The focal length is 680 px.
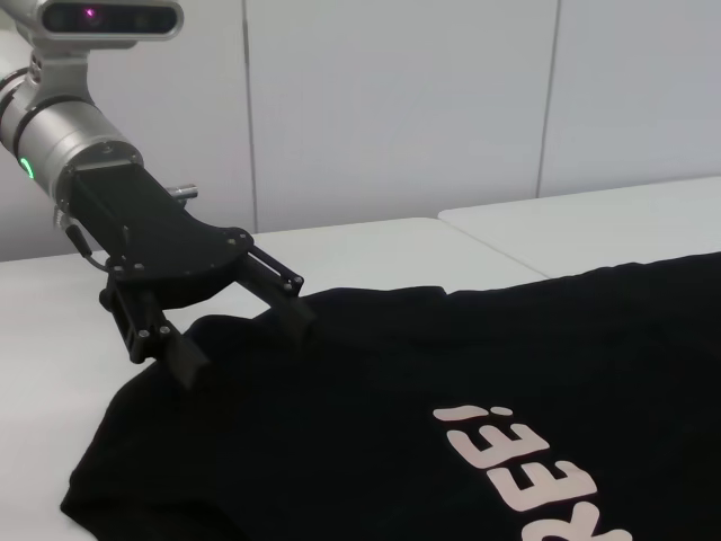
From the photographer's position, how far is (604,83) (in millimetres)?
948

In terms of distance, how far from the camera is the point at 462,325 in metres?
0.543

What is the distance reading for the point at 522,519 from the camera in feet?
1.122

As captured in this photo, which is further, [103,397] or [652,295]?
[652,295]

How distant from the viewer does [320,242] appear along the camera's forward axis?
0.761 metres

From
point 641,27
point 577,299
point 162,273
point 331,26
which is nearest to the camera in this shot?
point 162,273

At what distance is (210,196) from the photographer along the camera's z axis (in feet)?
2.703

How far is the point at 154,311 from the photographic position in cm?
35.0

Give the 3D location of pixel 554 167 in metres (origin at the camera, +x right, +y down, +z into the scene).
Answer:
(0.265, -0.149, 0.970)

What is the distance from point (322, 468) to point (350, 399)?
6.8 cm

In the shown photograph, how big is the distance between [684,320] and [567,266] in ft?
0.492

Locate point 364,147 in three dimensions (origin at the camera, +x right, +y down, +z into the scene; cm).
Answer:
(-0.4, -15.9, 86.5)

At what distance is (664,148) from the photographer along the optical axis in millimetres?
1023

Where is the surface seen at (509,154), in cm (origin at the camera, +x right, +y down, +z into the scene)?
(19.5, -16.1, 93.8)

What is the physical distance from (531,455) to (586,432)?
4.5 centimetres

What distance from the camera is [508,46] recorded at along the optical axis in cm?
88.1

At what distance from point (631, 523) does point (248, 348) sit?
27.4 cm

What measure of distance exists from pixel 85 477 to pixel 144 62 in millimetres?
523

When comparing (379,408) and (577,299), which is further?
(577,299)

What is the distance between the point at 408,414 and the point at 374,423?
0.023m

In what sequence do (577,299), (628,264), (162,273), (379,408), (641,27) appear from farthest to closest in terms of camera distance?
(641,27), (628,264), (577,299), (379,408), (162,273)

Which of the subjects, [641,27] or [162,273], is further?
[641,27]

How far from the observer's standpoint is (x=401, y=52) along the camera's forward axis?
0.838m
